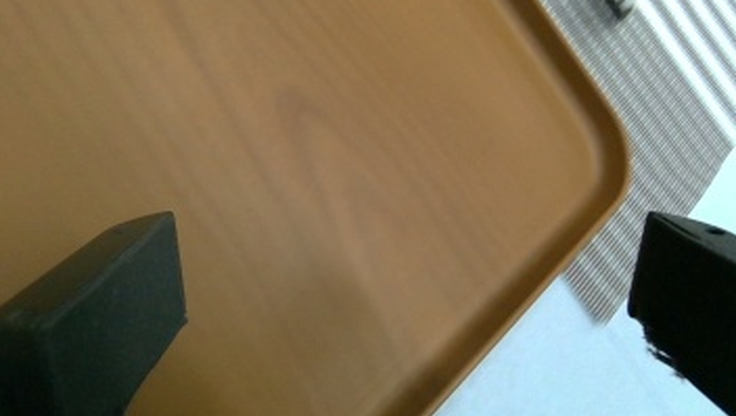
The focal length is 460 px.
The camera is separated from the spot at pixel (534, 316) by 0.183 meters.
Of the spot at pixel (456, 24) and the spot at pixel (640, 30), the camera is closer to the spot at pixel (456, 24).
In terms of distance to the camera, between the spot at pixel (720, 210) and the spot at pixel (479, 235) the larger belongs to the spot at pixel (720, 210).
